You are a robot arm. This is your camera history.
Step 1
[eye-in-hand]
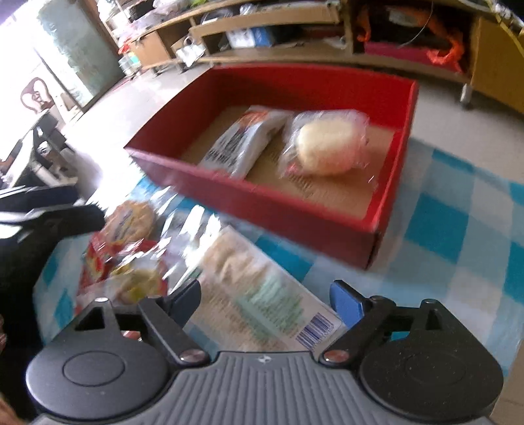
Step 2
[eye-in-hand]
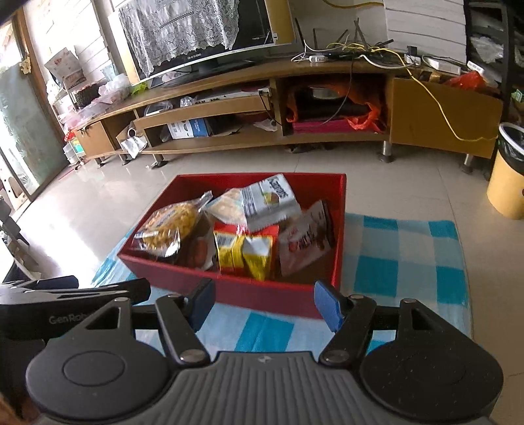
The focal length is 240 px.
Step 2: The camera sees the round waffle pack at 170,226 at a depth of 0.284m.
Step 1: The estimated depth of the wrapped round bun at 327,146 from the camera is 0.186m.
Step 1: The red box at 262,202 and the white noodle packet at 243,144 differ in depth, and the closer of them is the red box.
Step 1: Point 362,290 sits 0.163m from the camera.
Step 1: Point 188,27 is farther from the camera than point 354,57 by 0.435m.
